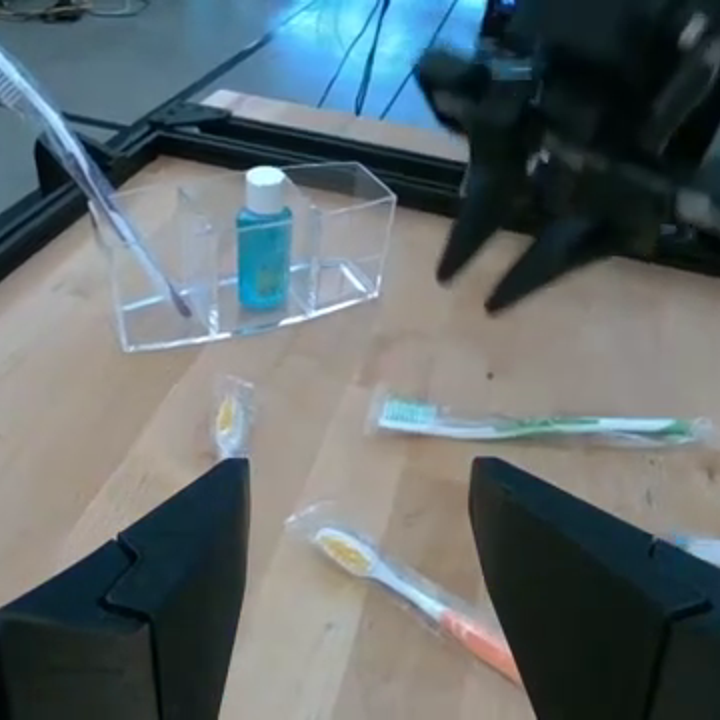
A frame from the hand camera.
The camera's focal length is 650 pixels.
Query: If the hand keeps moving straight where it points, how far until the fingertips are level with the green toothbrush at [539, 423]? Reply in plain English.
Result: Looking down the gripper's axis, the fingertips are behind the green toothbrush at [539, 423] by 0.244 m.
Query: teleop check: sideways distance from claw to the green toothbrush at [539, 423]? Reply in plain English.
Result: With respect to the gripper tips, the lateral displacement of the green toothbrush at [539, 423] is 0.129 m right.
